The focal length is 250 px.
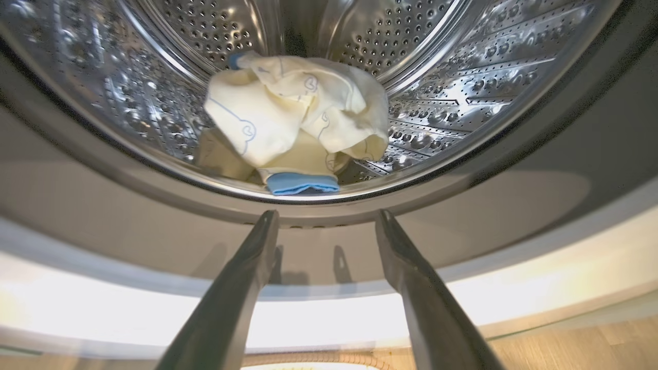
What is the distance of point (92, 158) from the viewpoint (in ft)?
0.51

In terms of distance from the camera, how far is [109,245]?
14.1 centimetres

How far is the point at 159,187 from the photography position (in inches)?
7.22

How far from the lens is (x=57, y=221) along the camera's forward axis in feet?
0.41

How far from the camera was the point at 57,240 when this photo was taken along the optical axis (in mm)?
120

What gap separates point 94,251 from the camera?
133 millimetres

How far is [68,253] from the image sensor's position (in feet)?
0.40

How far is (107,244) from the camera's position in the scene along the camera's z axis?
0.461ft

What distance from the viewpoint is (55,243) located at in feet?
0.39
